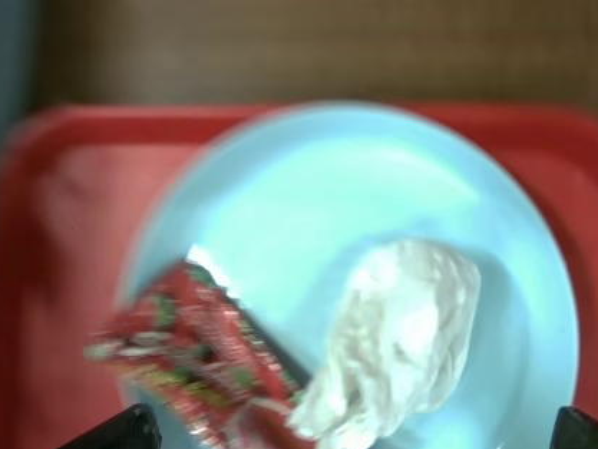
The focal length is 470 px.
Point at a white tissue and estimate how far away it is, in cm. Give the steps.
Pixel: (397, 342)
Edge pixels: (329, 334), (453, 388)
Apparent span = √((453 - 329)² + (388 - 334)²) = 135 px
Physical span ≈ 5.4 cm
Distance from the camera = focal length × physical span / apparent span = 470 × 5.4 / 135 = 18.8 cm
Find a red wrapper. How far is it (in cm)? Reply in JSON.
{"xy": [178, 344], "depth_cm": 19.9}
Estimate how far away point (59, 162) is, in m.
0.233
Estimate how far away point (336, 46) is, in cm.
21.7
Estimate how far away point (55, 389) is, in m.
0.232
